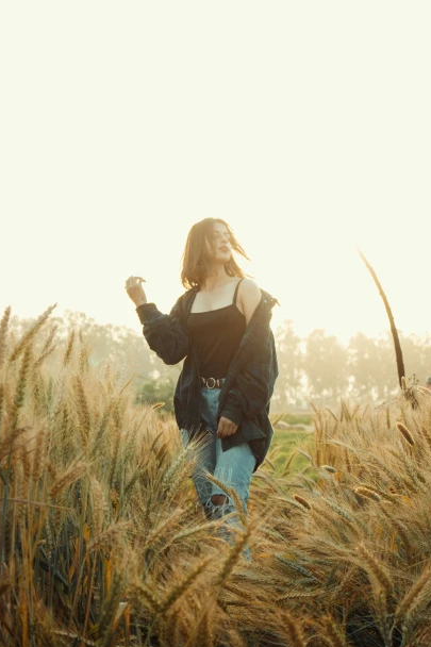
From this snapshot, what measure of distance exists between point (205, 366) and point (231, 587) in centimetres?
181

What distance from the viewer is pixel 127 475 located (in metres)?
2.12

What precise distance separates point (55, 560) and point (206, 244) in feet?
8.20

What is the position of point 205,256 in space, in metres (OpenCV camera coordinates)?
(-0.06, -0.43, 3.79)

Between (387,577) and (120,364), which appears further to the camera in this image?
(120,364)

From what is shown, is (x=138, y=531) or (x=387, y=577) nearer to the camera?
(x=387, y=577)

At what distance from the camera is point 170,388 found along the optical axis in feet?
41.0

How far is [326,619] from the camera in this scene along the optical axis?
4.39 ft

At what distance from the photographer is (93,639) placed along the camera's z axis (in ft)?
4.86

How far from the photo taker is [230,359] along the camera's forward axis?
3.56 meters

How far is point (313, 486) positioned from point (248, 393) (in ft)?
2.71

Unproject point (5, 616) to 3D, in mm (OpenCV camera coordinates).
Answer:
(-445, 622, 1271)

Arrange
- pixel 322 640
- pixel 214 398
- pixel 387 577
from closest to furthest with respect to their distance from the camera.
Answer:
pixel 387 577
pixel 322 640
pixel 214 398

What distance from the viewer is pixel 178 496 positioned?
320 centimetres

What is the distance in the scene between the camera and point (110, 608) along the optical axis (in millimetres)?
1253

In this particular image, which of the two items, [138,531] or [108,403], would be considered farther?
[108,403]

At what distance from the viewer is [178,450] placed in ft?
9.30

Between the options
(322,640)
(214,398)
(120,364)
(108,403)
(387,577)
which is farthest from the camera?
(214,398)

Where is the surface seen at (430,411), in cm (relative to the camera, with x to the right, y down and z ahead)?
(107, 44, 291)

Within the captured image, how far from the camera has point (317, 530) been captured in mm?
2110

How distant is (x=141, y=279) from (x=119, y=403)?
75.1 inches

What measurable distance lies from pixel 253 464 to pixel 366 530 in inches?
52.2

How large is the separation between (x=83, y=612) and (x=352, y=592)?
0.87m
